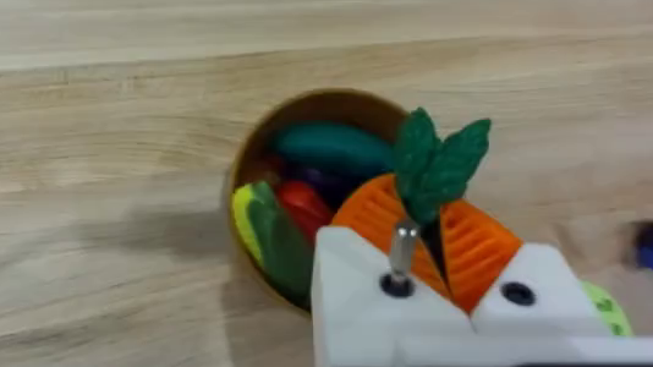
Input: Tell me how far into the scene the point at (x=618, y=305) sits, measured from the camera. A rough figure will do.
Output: approx. 40 cm
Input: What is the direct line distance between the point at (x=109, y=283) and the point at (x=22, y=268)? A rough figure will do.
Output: approx. 6 cm
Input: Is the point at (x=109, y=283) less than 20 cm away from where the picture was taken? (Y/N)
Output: N
